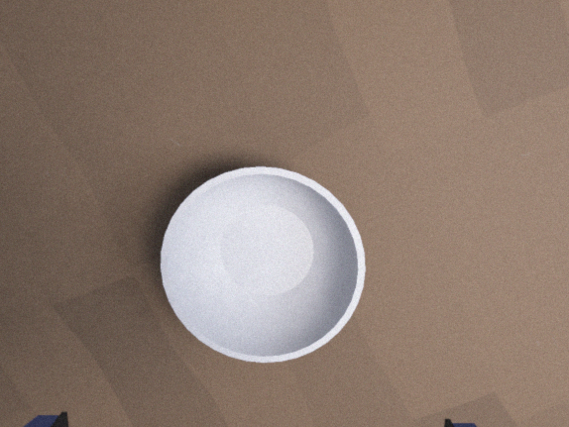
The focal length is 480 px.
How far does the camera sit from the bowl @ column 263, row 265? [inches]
About 9.3 inches.
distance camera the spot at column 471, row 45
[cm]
About 21.4 centimetres.
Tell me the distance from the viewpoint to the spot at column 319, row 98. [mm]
About 222 millimetres.
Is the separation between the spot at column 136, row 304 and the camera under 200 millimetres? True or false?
False.
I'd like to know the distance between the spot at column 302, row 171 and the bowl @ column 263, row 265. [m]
About 0.050 metres.
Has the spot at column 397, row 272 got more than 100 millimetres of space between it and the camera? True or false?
True.
